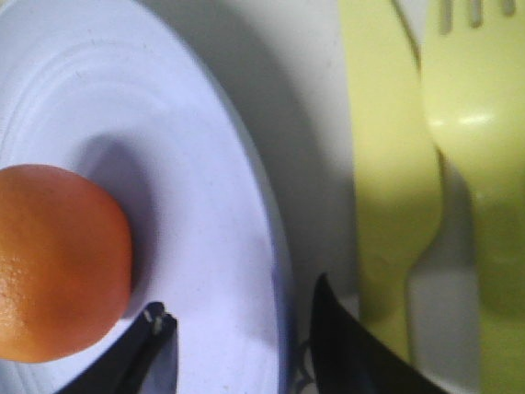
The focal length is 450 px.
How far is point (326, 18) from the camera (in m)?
0.129
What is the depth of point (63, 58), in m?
0.190
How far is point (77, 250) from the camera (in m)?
0.146
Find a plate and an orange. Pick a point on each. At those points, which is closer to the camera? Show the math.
Plate: pixel (97, 92), depth ≈ 18.7 cm
Orange: pixel (37, 244), depth ≈ 14.0 cm
Compare the depths: 14.0 < 18.7
Closer: orange
